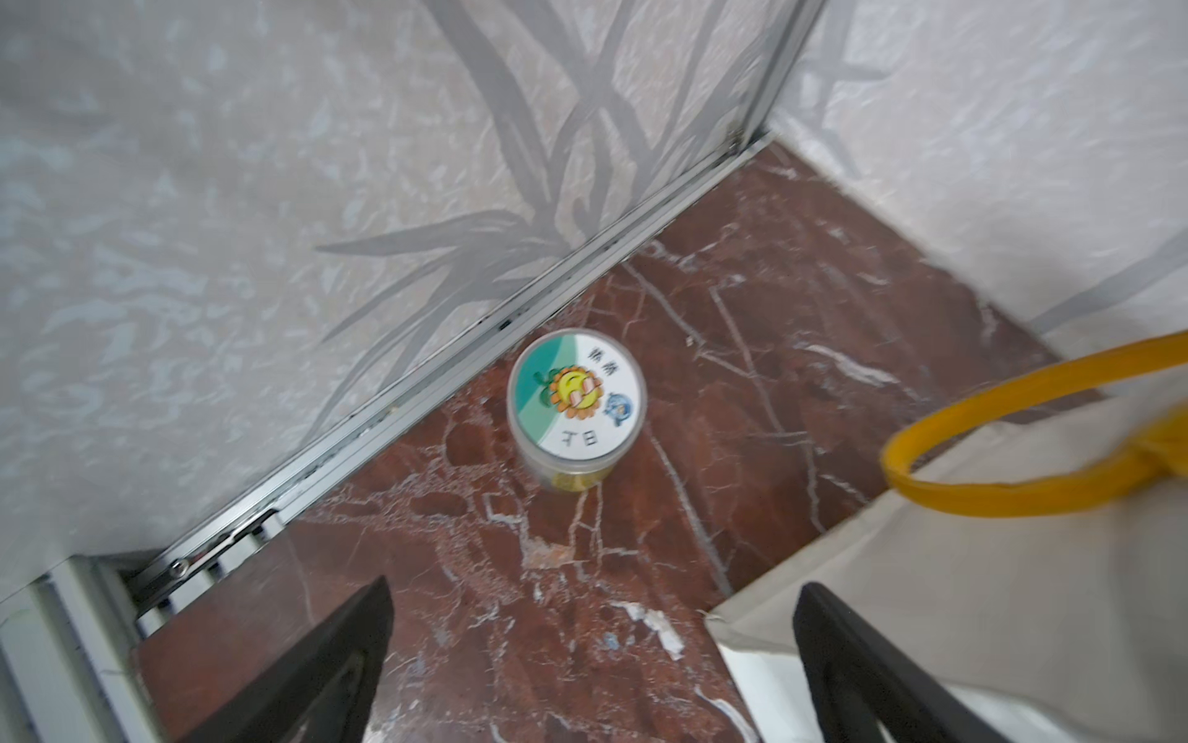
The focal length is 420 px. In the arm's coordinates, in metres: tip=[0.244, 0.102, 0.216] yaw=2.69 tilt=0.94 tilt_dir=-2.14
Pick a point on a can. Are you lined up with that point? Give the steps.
Can: pixel (575, 385)
Spot straight below the gripper: (544, 595)
Error right in the picture ≈ 0.008 m
Error up in the picture ≈ 0.104 m
Picture right, in the arm's axes = (cos(yaw), sin(yaw)) = (cos(2.69), sin(2.69)) = (-0.900, 0.436)
Picture up, in the arm's axes = (-sin(yaw), cos(yaw)) = (-0.436, -0.900)
Move = error right * picture right + error up * picture up = 0.008 * (-0.900, 0.436) + 0.104 * (-0.436, -0.900) = (-0.053, -0.090) m
Target = tip + move = (0.244, 0.102) + (-0.053, -0.090) = (0.191, 0.012) m
Length of the move = sqrt((-0.053)^2 + (-0.090)^2) = 0.104 m
Lined up (within 0.02 m)? 0.104 >= 0.02, so no
